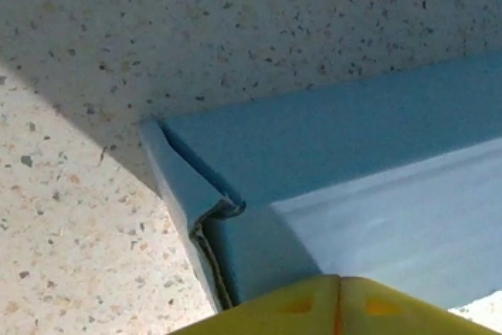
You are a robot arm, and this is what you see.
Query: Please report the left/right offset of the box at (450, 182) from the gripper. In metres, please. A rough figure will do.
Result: right by 0.02
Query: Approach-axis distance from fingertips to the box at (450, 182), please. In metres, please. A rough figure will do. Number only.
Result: 0.02
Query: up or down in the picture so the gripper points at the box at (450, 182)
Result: up
